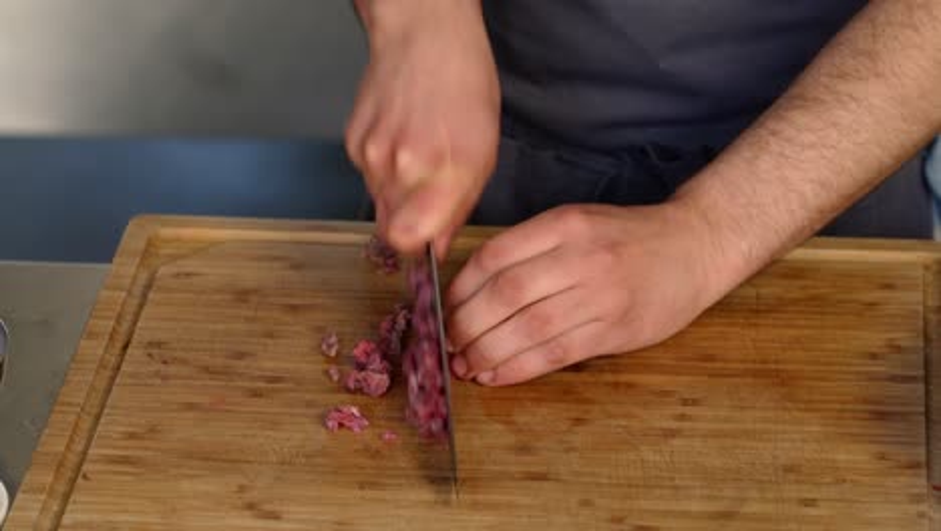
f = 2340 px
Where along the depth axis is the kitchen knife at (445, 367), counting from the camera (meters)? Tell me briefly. 1.35 m or so.
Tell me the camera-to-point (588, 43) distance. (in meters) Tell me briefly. It's roughly 1.62 m from the lens.
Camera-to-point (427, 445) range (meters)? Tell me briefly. Around 1.39 m.
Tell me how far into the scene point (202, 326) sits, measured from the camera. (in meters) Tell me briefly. Its depth is about 1.49 m.
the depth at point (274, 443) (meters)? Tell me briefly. It's 1.39 m away.
